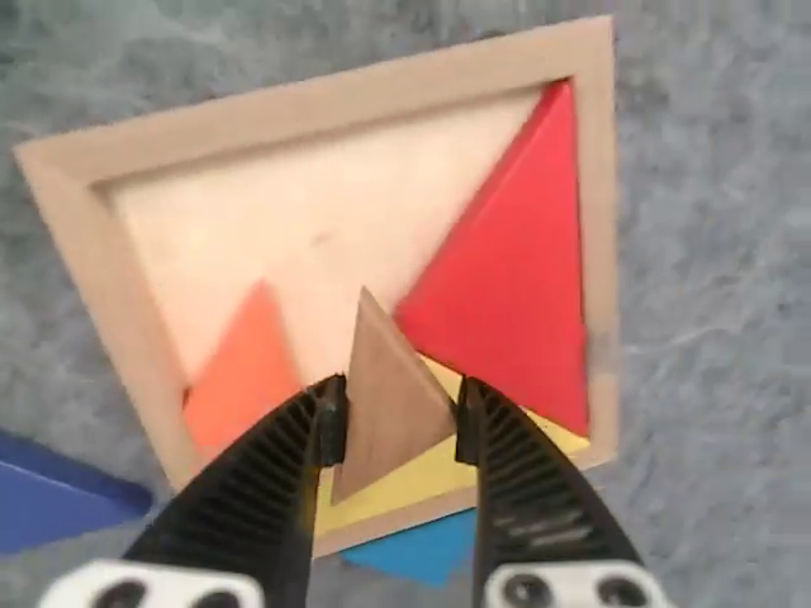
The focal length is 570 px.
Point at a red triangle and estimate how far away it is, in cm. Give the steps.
Pixel: (507, 279)
Edge pixels: (426, 266), (580, 258)
Apparent span = sqrt((580 - 426)^2 + (266 - 258)^2) = 154 px
Real span ≈ 3.9 cm
Distance = focal length * real span / apparent span = 570 * 3.9 / 154 = 14.4 cm
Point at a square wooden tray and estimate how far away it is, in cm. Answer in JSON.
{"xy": [76, 241], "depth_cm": 11.3}
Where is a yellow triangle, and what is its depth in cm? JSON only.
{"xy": [412, 488], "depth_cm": 15.7}
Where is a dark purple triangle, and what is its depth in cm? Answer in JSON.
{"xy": [51, 488], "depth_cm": 13.1}
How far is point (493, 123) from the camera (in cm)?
13.1
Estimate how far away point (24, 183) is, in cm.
11.5
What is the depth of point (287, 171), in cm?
12.4
